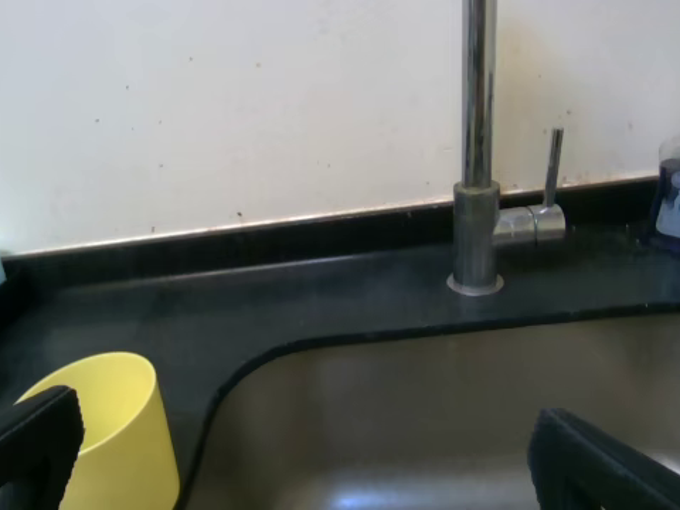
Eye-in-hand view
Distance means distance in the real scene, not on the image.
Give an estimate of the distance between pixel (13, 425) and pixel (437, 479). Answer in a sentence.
The Euclidean distance from pixel (13, 425) to pixel (437, 479) measures 33.0 cm.
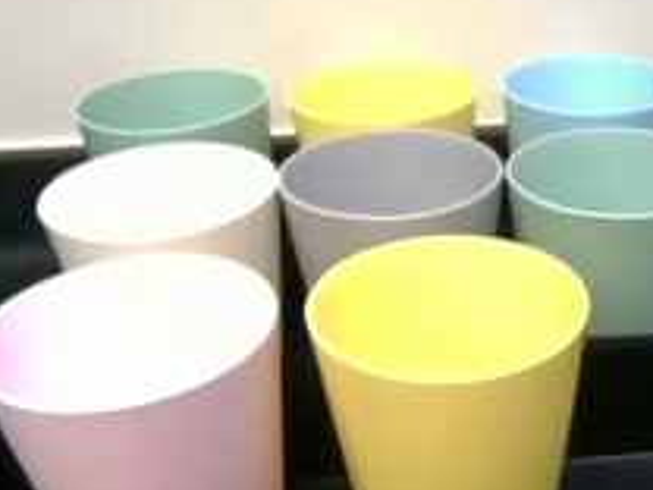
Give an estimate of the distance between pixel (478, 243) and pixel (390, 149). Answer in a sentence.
The Euclidean distance from pixel (478, 243) to pixel (390, 149) measures 9.3 cm.
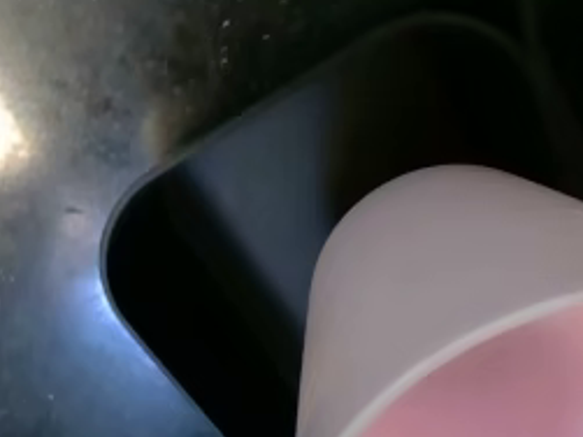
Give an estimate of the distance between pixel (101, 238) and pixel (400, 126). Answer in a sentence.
The Euclidean distance from pixel (101, 238) to pixel (400, 126) measures 7.7 cm.
